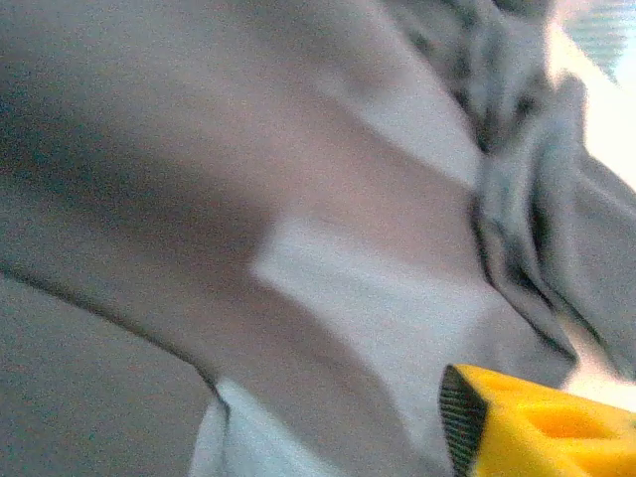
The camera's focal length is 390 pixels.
What's the range from the camera to the surface at column 515, row 123? Reply in plain English.
Answer:
Around 8.1 in.
I want to know how far the surface at column 515, row 123 is from the surface at column 431, row 355. Reply in plain English.
Answer:
~5.1 in
What distance is the surface at column 602, row 92 from the camera at? Reply in plain English.
Answer:
Estimated at 14.4 in.
More than 1 in between the camera and the surface at column 525, row 401?
Answer:
yes
